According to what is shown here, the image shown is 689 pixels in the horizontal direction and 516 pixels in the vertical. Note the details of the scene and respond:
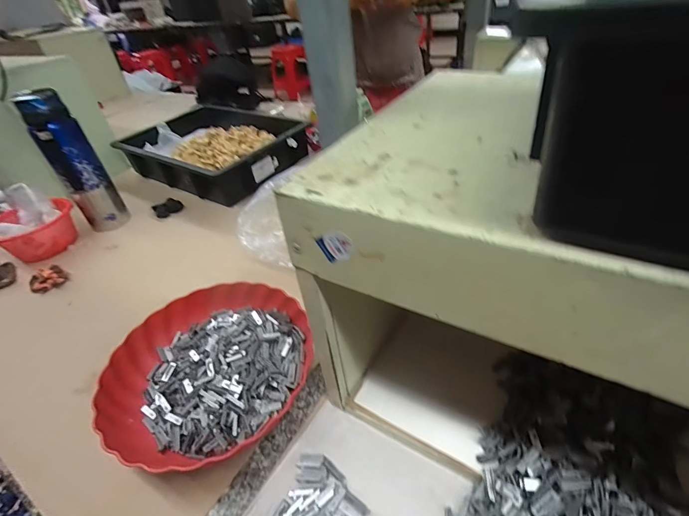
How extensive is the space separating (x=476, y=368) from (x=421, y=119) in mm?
281

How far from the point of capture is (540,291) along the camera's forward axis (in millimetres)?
170

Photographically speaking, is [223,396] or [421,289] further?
[223,396]

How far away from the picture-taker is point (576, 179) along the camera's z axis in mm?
142

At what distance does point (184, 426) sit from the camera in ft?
1.28

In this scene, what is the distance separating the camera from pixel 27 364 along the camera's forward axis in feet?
2.17

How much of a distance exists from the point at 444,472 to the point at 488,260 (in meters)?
0.26

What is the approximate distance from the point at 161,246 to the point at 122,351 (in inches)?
12.11

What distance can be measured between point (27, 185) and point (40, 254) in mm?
146

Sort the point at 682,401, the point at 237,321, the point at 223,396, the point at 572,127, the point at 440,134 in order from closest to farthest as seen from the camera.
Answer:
the point at 572,127, the point at 682,401, the point at 440,134, the point at 223,396, the point at 237,321

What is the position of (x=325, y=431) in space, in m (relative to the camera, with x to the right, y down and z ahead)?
(-0.020, 0.188, 0.387)

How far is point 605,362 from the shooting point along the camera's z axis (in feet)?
0.58

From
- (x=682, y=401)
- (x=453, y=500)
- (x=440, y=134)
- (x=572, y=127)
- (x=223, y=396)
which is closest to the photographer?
(x=572, y=127)

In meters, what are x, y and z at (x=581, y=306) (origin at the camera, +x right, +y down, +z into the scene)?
(0.110, 0.023, 0.166)

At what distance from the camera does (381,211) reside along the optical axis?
201 millimetres

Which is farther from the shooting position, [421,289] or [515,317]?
[421,289]

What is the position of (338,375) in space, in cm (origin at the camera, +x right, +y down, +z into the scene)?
(-0.6, 11.9, 36.2)

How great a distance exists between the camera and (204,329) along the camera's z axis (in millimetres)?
502

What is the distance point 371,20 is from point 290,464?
1096mm

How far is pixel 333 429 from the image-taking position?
38.9cm

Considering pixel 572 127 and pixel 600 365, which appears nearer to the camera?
pixel 572 127

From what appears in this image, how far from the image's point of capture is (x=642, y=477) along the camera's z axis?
29.2cm

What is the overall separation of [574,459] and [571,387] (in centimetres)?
7.2
